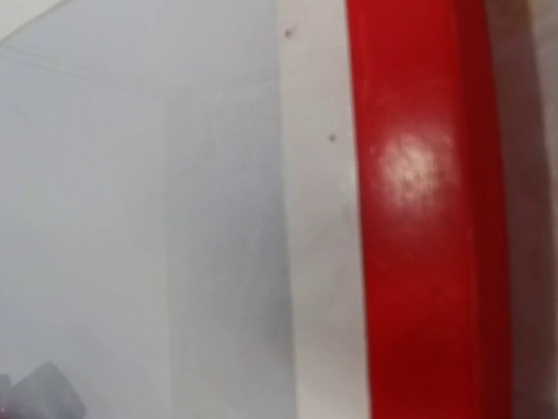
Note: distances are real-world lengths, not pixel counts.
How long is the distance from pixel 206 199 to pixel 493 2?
0.08 metres

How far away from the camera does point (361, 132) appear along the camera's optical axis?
9.5 cm

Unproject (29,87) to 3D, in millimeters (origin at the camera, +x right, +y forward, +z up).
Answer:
(-96, 202, 47)

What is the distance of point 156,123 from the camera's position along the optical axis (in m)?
0.15

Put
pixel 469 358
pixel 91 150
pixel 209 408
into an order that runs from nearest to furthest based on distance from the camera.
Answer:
pixel 469 358, pixel 209 408, pixel 91 150

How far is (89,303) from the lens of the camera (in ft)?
0.58

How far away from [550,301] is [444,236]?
25 mm

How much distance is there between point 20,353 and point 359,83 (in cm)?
18.5

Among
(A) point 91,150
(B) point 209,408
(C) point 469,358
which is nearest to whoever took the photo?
(C) point 469,358

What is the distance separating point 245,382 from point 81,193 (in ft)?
0.28

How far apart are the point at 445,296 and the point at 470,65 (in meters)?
0.04

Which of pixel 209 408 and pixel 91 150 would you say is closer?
pixel 209 408

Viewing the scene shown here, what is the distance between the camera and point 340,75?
0.11 meters

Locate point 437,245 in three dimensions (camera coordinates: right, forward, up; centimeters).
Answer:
(2.5, 8.6, -0.6)

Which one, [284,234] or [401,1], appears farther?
[284,234]

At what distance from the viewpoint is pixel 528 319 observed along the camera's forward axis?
0.09 meters

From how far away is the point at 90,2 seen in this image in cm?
17.8

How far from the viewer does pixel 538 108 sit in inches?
3.61

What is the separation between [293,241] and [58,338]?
0.373ft

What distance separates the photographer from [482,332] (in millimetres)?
84

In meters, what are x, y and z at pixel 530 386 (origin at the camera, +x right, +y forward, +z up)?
(0.045, 0.093, -0.032)

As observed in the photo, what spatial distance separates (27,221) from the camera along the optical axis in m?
0.20

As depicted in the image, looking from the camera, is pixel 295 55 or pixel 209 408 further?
pixel 209 408
